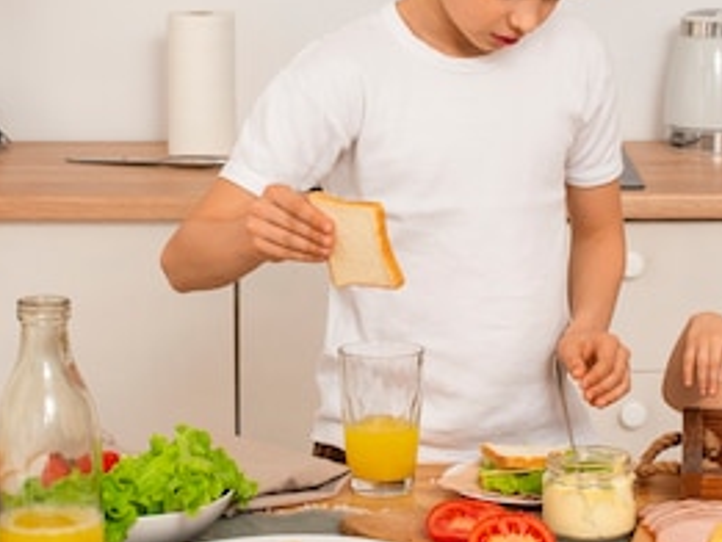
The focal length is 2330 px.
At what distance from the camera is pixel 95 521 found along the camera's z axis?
180 centimetres

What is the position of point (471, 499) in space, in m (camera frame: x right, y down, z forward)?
(0.10, 0.20, 2.08)

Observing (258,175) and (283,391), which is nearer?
(258,175)

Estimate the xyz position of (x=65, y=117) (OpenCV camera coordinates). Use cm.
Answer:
(-52, -27, 406)

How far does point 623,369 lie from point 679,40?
170 centimetres

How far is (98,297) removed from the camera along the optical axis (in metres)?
3.54

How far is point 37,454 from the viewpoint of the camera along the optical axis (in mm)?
1785

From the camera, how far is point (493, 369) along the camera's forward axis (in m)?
2.53

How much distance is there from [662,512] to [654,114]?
212 centimetres

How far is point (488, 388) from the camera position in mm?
2525

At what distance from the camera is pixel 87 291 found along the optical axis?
3537mm

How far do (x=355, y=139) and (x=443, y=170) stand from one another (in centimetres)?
10

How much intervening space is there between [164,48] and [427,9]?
5.18ft

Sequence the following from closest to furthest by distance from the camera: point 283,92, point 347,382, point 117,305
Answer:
point 347,382 < point 283,92 < point 117,305

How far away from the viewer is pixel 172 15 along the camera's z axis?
12.7 feet

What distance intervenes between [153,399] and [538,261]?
1162mm

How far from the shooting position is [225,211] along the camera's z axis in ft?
7.89

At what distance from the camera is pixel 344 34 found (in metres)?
2.53

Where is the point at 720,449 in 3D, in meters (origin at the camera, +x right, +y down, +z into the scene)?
(0.33, 0.17, 2.15)

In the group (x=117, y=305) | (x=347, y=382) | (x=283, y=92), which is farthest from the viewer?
(x=117, y=305)

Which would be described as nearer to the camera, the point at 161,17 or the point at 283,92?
the point at 283,92

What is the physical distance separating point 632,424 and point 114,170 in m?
0.92
